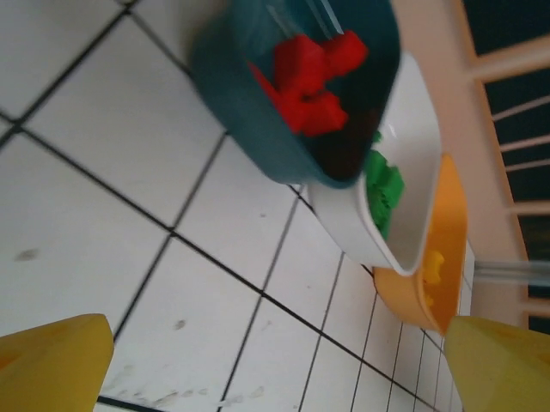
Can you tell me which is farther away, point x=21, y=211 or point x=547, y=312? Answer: Point x=547, y=312
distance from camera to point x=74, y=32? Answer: 18.4 cm
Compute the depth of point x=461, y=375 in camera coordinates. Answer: 8.4 cm
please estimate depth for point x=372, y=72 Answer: 36.6 cm
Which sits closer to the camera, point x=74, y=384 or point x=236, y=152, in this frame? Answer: Point x=74, y=384
